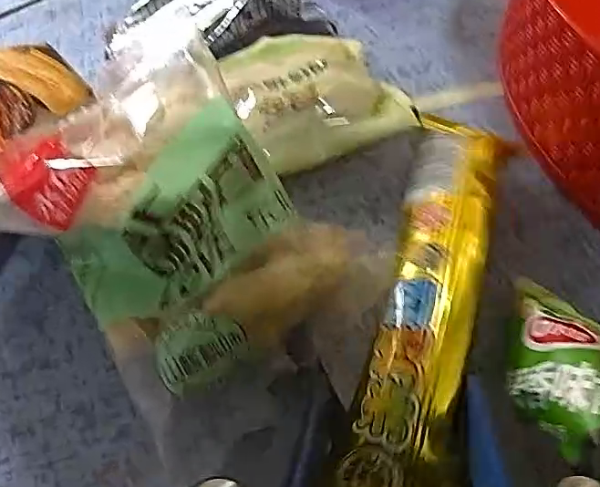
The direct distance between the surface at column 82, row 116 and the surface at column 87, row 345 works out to 6.1 cm.
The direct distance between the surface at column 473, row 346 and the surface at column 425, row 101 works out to 9.7 cm.
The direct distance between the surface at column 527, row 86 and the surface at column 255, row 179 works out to 11.0 cm.
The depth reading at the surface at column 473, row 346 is 13.9 cm.
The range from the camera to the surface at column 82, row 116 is 13.1 cm.
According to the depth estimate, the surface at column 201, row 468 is 12.6 cm from the camera.
